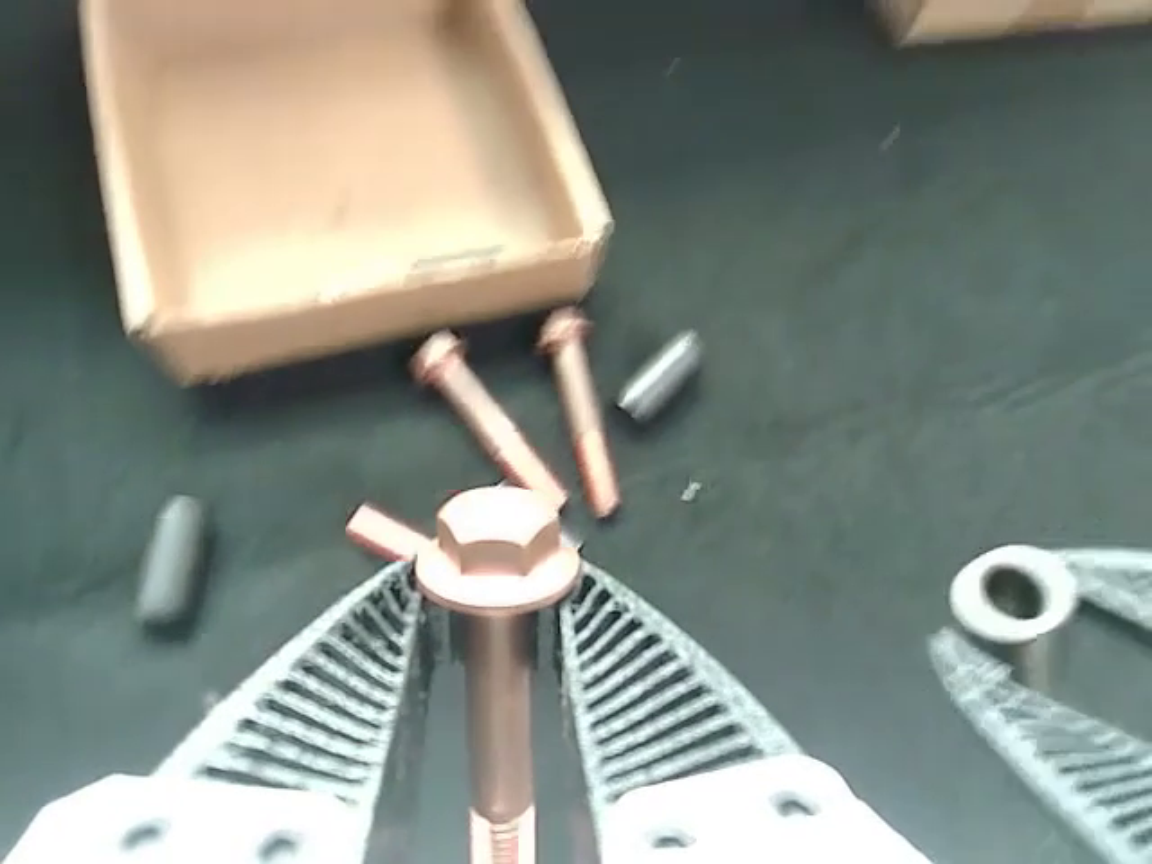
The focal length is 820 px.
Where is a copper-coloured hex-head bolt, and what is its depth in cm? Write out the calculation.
Pixel: (438, 364)
Edges: (424, 344), (566, 497)
Size in the image = √((566 − 424)² + (497 − 344)²) = 209 px
True size ≈ 7.3 cm
Depth = focal length × true size ÷ size in the image = 820 × 7.3 ÷ 209 = 28.6 cm
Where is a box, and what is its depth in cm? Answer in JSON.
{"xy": [333, 175], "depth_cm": 31.0}
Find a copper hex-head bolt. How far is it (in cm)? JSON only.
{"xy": [497, 566], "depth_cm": 11.3}
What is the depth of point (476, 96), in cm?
33.4
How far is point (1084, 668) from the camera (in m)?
0.28
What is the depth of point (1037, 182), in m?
0.38
